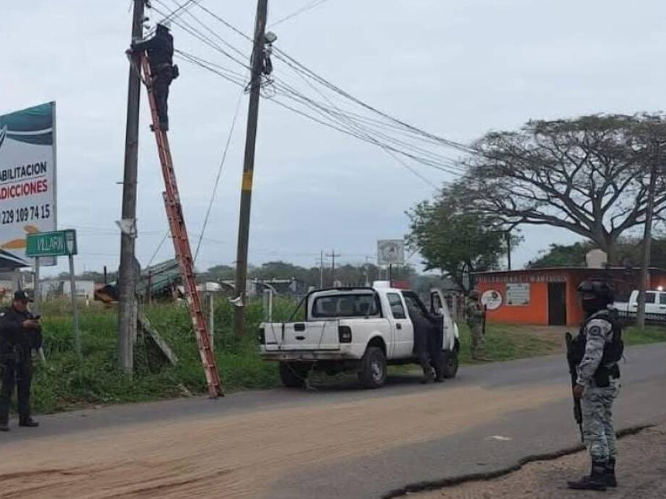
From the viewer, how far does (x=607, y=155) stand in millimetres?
44967

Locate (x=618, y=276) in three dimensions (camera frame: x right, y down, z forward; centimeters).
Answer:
(1342, 129, 4557)

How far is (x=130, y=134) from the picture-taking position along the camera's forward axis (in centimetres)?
1569

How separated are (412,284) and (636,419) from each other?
85.0ft

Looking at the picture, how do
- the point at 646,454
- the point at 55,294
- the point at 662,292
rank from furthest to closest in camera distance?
the point at 662,292 → the point at 55,294 → the point at 646,454

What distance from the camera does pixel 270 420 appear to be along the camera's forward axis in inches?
479

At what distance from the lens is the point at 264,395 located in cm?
1564

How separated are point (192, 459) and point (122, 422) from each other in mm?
3302

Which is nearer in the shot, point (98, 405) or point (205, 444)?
point (205, 444)

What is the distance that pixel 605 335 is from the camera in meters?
7.83

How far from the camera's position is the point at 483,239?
163ft

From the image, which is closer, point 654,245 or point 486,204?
point 486,204

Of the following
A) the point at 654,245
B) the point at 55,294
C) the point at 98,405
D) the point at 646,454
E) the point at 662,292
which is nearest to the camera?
the point at 646,454

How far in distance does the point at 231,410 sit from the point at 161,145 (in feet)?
16.3

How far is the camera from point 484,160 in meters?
46.3

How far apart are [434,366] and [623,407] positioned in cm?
449

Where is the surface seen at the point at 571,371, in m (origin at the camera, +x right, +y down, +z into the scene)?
(2.00, 1.02, 8.08)

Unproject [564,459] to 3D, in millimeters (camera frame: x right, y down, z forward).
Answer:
(2300, 2083, 9597)

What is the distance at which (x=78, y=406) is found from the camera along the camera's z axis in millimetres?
13815

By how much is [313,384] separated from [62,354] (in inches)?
177

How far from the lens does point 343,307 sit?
17.5 metres

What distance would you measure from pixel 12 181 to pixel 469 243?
36.9m

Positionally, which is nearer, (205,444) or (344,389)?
(205,444)
